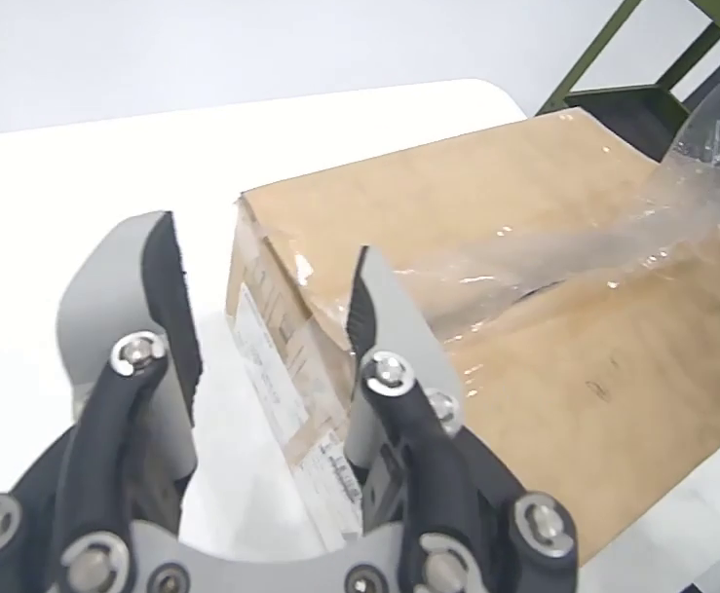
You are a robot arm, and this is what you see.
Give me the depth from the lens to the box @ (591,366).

28.2 cm

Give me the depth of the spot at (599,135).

39.5 cm

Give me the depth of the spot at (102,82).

123.9 cm

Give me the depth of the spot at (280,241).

25.4 cm

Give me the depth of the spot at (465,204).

31.0 cm

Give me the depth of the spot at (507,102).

66.9 cm

